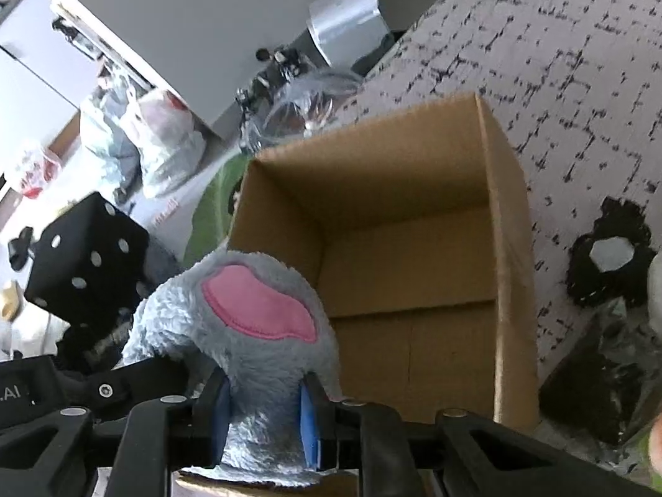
Would pulling the dark bag at (608, 388) to the right bring it closer to the centre of the photo?
no
A person stands in front of the camera, facing it. Which of their hands, right or left, is nearer to the dark bag at (608, 388)?
left
